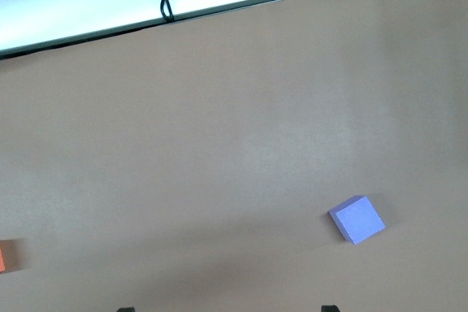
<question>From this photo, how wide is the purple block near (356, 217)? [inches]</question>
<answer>About 2.5 inches.</answer>
